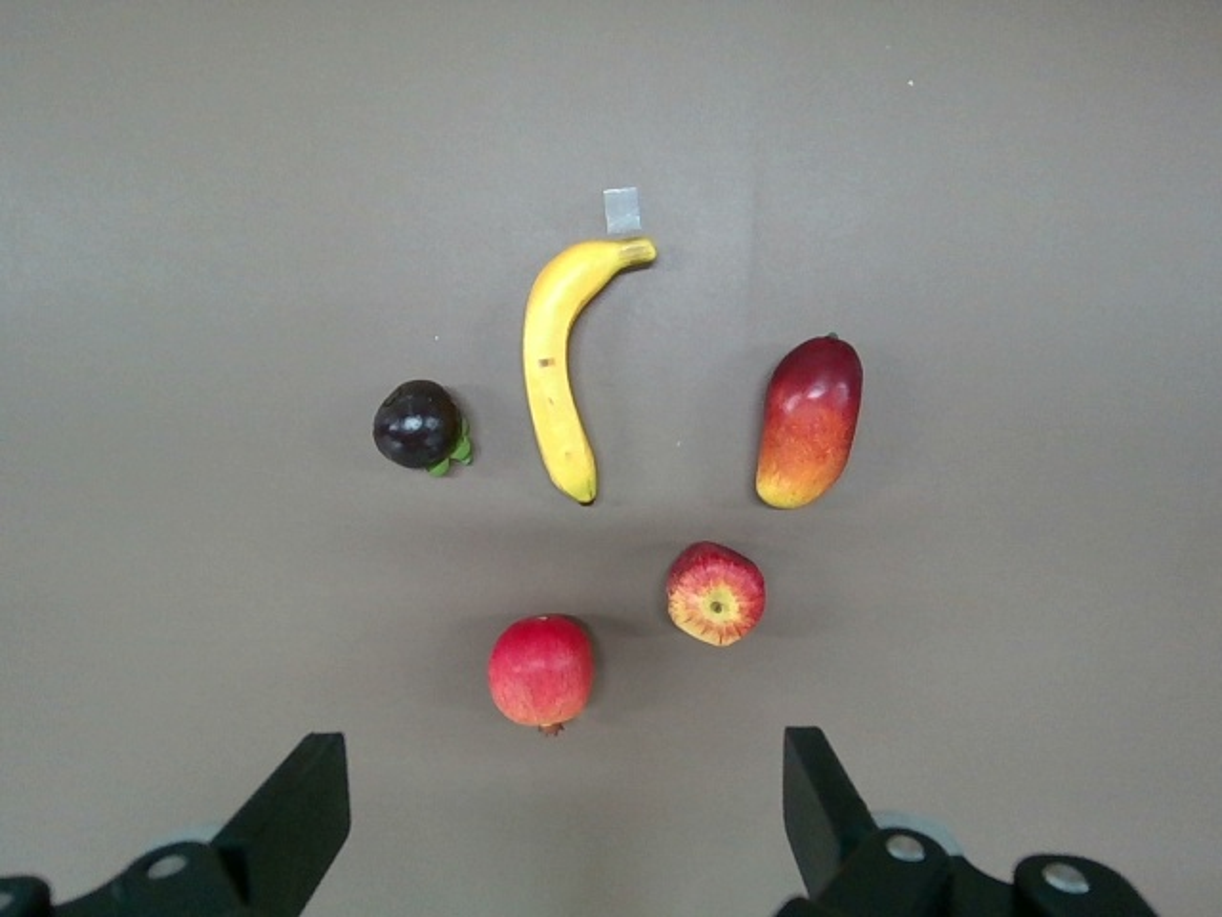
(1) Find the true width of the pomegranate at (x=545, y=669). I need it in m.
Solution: ~0.076 meters.
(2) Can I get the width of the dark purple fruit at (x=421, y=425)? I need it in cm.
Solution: ~6.0 centimeters.
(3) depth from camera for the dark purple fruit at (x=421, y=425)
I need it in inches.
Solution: ~19.5 inches.
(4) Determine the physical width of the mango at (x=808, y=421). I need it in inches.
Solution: ~2.4 inches.
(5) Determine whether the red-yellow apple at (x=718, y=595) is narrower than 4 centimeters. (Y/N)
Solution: N.
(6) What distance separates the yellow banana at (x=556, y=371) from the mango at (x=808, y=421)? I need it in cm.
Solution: ~17.1 centimeters.
